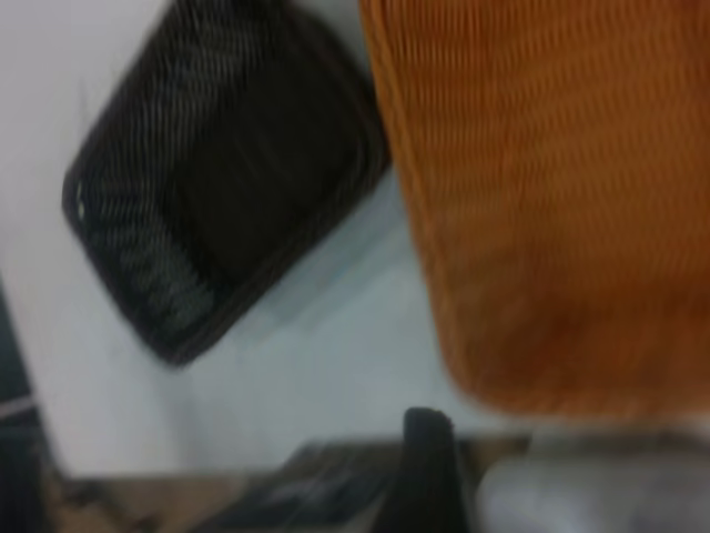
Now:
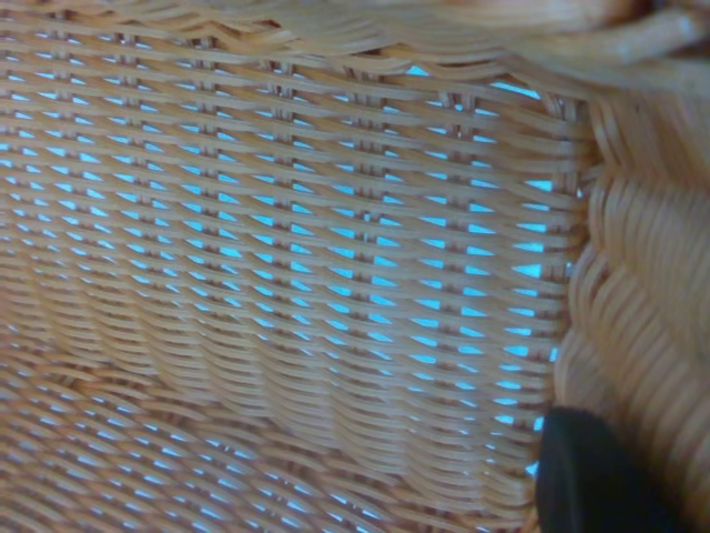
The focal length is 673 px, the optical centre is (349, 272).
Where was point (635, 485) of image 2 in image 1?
on the gripper
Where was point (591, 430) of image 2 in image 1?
on the gripper
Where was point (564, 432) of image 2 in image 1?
on the gripper
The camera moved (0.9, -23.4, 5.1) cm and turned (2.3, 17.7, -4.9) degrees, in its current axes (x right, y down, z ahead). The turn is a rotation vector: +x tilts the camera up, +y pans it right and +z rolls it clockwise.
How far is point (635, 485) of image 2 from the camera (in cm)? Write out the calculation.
In image 1: it moves with the camera, so can't triangulate
Depth by eye: about 9.4 cm
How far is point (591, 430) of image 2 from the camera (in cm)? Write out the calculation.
In image 1: it moves with the camera, so can't triangulate
Depth by eye: about 11.1 cm
